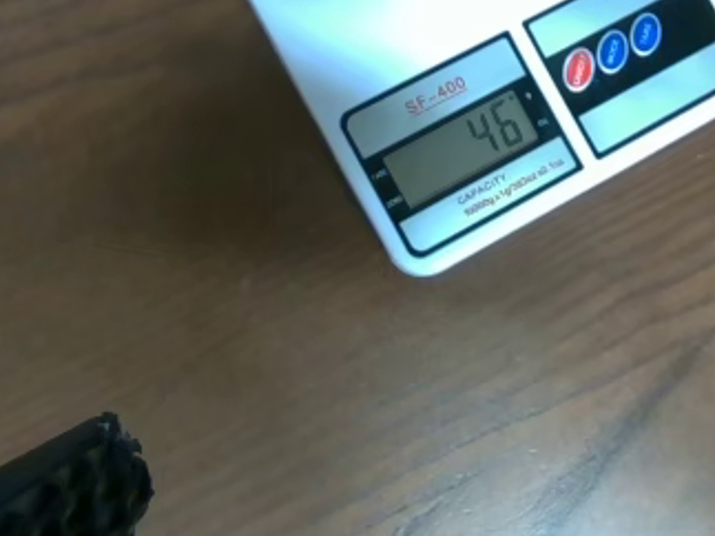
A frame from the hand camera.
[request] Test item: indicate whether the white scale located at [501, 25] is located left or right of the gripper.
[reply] right
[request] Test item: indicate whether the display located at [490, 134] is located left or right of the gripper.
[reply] right
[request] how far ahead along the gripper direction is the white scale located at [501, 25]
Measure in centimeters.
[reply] 18.5 cm
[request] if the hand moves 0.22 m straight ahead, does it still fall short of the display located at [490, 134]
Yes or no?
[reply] no
